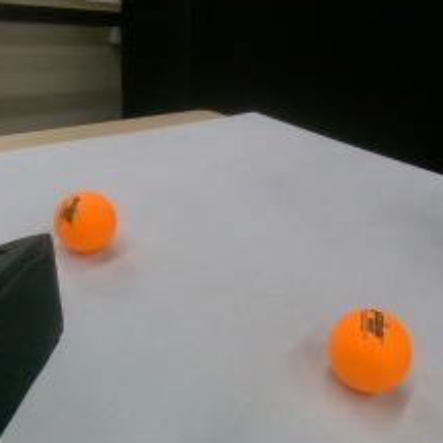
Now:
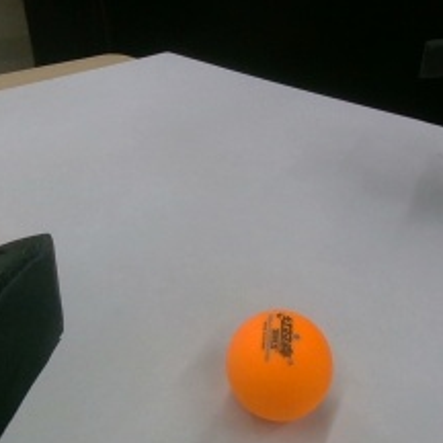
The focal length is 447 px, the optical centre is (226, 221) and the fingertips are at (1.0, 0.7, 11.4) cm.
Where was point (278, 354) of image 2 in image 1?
[373, 335]
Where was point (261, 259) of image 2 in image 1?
[346, 282]
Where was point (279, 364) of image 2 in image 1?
[373, 342]
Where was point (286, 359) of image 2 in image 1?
[378, 340]
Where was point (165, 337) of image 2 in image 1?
[273, 327]
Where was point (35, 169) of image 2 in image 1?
[160, 197]
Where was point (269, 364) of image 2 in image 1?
[366, 341]
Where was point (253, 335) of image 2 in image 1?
[353, 321]
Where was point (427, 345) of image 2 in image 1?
out of view
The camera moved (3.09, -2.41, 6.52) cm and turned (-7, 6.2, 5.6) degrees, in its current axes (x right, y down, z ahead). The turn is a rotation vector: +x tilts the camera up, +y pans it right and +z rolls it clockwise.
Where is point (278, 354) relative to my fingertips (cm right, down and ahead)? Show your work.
In image 1: (373, 335)
Lens distortion: small
Without the rotation = (373, 335) rotated by (7, -6.2, -5.6) degrees = (326, 264)
Parallax in y = 264 - 354 = -90 px
Pixels from centre = 264 - 221 = 43 px
Depth = (focal length * move down - pixels from centre * move ahead) / parallax = (447 * (-2.41) - 43 * 6.52) / (-90) = (-1077.27 - 280.36) / (-90) = -1357.63 / (-90) = 15.1 cm
Right of the camera = (x - centre x) * depth / focal length = (278 - 226) * 15.1 / 447 = 1.8 cm
Down from the camera = (y - centre y) * depth / focal length = (354 - 221) * 15.1 / 447 = 4.5 cm
Offset = (right, down, depth) - fingertips = (1.8, 4.5, 15.1) - (1.0, 0.7, 11.4) = (0.8, 3.8, 3.7) cm
Between the fingers? no
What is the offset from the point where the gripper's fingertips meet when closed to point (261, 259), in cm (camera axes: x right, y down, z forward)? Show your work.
In image 1: (346, 282)
Lens distortion: small
Without the rotation = (346, 282) rotated by (7, -6.2, -5.6) degrees = (297, 217)
Parallax in y = 217 - 259 = -42 px
Pixels from centre = 217 - 221 = -4 px
Depth = (focal length * move down - pixels from centre * move ahead) / parallax = (447 * (-2.41) - (-4) * 6.52) / (-42) = (-1077.27 - (-26.08)) / (-42) = -1051.19 / (-42) = 25.0 cm
Right of the camera = (x - centre x) * depth / focal length = (261 - 226) * 25.0 / 447 = 2.0 cm
Down from the camera = (y - centre y) * depth / focal length = (259 - 221) * 25.0 / 447 = 2.1 cm
Offset = (right, down, depth) - fingertips = (2.0, 2.1, 25.0) - (1.0, 0.7, 11.4) = (1.0, 1.4, 13.6) cm
Between the fingers? no
